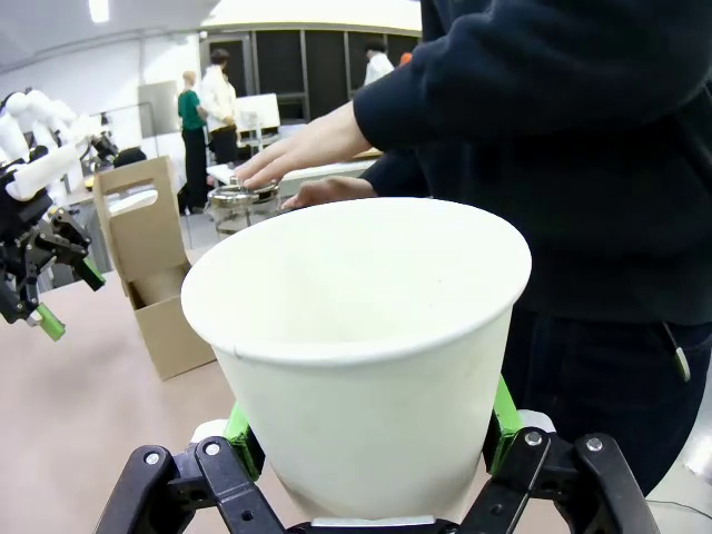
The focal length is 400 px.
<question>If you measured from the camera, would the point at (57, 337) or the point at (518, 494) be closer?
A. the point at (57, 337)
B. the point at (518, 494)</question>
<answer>B</answer>
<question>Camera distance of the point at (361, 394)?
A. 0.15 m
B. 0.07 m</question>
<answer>B</answer>
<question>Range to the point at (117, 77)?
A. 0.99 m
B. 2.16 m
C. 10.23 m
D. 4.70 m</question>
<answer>D</answer>
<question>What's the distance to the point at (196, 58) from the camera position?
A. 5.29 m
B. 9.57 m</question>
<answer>A</answer>
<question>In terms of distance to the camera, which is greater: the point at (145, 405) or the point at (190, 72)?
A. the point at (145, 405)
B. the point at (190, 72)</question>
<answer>B</answer>
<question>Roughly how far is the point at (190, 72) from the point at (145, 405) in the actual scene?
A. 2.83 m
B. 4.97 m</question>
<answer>B</answer>
